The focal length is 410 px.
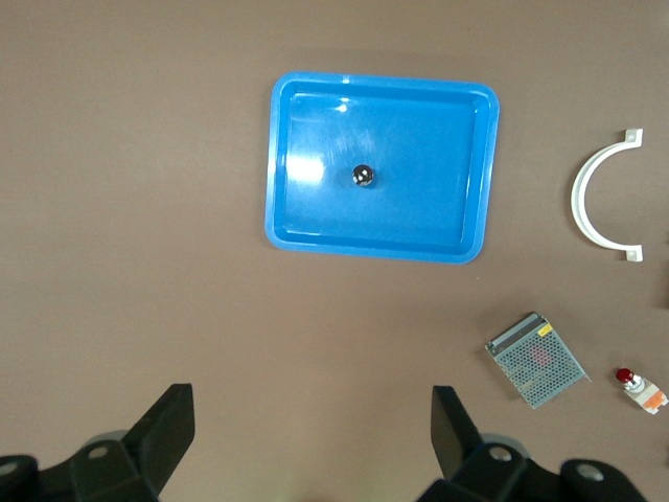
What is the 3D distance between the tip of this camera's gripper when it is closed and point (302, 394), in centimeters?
55.8

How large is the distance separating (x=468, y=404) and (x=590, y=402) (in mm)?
201

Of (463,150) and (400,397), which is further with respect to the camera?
(400,397)

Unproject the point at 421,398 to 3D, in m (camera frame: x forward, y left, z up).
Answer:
(0.683, -0.142, -0.242)

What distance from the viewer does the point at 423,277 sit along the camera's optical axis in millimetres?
654

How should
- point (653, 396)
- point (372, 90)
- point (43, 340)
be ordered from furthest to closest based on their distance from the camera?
point (43, 340)
point (653, 396)
point (372, 90)

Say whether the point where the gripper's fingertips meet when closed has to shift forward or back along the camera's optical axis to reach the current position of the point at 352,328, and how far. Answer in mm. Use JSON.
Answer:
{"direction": "forward", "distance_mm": 507}

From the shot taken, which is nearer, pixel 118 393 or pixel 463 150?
pixel 463 150

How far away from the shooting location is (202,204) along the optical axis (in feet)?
2.143

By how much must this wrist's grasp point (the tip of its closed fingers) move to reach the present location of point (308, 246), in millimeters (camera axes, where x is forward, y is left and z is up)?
(464, 34, 77)

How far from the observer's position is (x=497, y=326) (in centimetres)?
66.0

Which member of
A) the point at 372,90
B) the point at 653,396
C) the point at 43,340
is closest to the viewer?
the point at 372,90

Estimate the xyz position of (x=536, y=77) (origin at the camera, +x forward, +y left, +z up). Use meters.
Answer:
(0.604, -0.299, 0.267)

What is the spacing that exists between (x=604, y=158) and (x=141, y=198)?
71.9cm

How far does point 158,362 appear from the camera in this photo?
69.5 centimetres

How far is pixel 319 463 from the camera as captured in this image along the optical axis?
70.8 centimetres

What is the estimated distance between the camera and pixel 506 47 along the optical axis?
1.970ft

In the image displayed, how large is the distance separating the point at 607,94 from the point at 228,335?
0.704 m

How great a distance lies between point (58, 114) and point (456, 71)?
2.068 ft

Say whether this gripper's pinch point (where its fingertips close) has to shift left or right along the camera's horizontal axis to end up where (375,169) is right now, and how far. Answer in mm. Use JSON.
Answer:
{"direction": "right", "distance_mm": 70}

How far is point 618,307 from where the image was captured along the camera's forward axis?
0.647 meters

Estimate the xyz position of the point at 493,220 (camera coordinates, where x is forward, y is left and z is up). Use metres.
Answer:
(0.637, -0.246, 0.056)

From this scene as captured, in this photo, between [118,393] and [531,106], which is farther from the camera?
[118,393]

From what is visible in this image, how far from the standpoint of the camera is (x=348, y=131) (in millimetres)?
627

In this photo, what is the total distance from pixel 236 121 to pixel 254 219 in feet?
0.505

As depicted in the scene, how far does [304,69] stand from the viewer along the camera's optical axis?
61.8cm

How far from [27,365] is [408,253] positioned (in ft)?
2.255
